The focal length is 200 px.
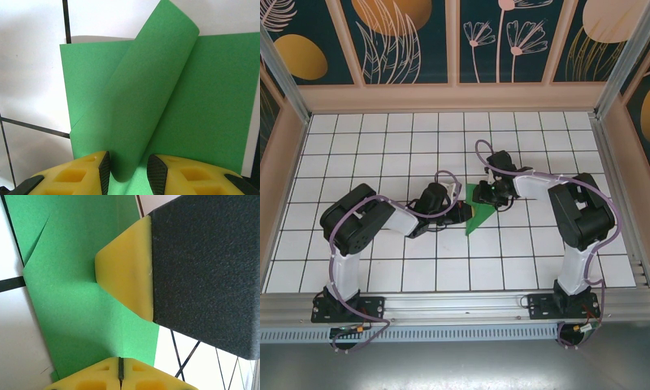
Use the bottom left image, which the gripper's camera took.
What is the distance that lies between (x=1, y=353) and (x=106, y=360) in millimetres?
40

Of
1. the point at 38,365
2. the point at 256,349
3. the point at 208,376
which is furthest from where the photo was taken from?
the point at 208,376

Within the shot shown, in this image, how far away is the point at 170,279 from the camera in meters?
0.066

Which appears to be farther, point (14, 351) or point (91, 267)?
point (91, 267)

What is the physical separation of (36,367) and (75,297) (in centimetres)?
3.3

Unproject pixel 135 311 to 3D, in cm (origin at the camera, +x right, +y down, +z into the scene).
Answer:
(0.2, 0.7, 7.6)

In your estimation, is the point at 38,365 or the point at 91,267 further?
the point at 91,267

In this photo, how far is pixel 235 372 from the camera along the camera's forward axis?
32.0 centimetres

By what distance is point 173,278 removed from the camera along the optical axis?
0.065m

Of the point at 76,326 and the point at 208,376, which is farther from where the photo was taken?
the point at 208,376

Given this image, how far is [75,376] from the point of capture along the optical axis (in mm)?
71

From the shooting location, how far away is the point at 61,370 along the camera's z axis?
8.1 centimetres

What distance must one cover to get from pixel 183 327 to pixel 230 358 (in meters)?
0.284

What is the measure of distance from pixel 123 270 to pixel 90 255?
3.2 centimetres

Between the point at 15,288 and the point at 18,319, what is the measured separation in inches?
0.45

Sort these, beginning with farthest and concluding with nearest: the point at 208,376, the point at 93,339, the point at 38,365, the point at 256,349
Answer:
the point at 208,376 > the point at 93,339 > the point at 38,365 > the point at 256,349

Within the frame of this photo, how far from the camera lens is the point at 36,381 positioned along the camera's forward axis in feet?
0.239

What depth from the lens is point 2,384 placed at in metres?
0.064

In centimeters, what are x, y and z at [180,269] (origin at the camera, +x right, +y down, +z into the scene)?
(1.5, -0.7, 6.2)

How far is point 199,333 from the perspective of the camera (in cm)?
6.2

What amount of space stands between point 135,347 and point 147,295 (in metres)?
0.059

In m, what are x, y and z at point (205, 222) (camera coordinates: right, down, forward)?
(0.020, -0.019, 0.055)

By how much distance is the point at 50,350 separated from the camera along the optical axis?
7.9 cm
